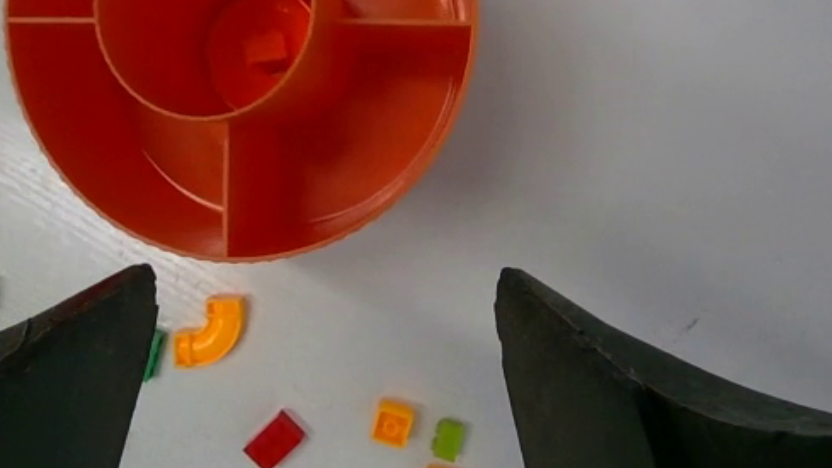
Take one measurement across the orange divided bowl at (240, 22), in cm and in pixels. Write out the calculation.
True span ≈ 14.6 cm
Edges: (7, 27), (475, 27)
Apparent span = 475 - 7 = 468 px
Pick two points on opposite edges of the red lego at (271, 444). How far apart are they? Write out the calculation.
True span ≈ 2.6 cm
Edges: (254, 462), (295, 421)
Apparent span = sqrt((295 - 254)^2 + (462 - 421)^2) = 58 px
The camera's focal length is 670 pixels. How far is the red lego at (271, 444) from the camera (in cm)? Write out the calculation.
Depth = focal length * true span / apparent span = 670 * 2.6 / 58 = 30.0 cm
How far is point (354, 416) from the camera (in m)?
0.31
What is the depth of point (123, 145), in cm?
24.6
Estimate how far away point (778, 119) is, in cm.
27.3
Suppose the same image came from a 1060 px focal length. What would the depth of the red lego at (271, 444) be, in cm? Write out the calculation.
Depth = focal length * true span / apparent span = 1060 * 2.6 / 58 = 47.5 cm
